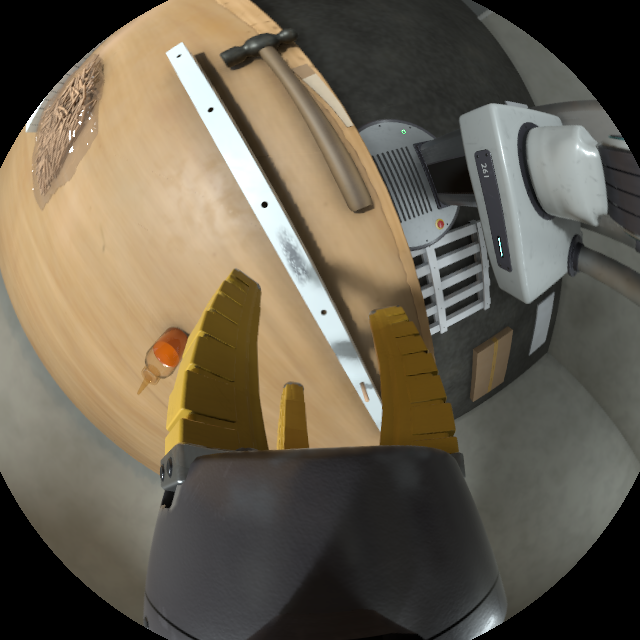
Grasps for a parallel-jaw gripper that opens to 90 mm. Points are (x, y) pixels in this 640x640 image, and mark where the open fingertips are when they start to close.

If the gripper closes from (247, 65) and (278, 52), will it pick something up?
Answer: No

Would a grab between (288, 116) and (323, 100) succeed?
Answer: Yes

